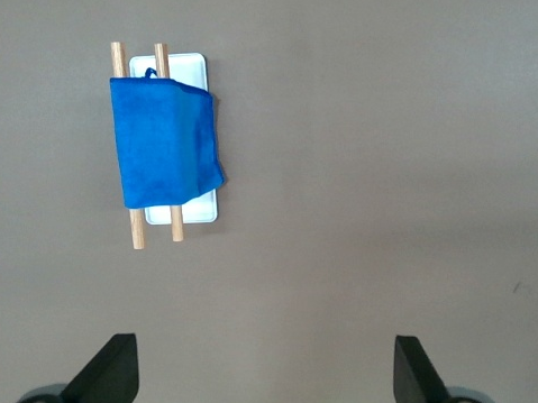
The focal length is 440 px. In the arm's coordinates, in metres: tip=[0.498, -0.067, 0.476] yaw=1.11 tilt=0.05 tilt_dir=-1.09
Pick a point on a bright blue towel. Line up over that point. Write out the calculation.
Bright blue towel: at (165, 143)
Spot straight below the gripper: (296, 198)
Gap right in the image ≈ -0.150 m
Gap up in the image ≈ 0.084 m
Image right, in the arm's axes = (cos(yaw), sin(yaw)) = (cos(1.11), sin(1.11)) = (0.445, 0.896)
Image up, in the arm's axes = (-sin(yaw), cos(yaw)) = (-0.896, 0.445)
Move = gap right × image right + gap up × image up = -0.150 × (0.445, 0.896) + 0.084 × (-0.896, 0.445) = (-0.142, -0.097) m
Goal = tip + move = (0.498, -0.067) + (-0.142, -0.097) = (0.356, -0.164) m
Distance to move = √((-0.142)² + (-0.097)²) = 0.172 m
Lined up already (within 0.02 m)? 0.172 ≥ 0.02, so no
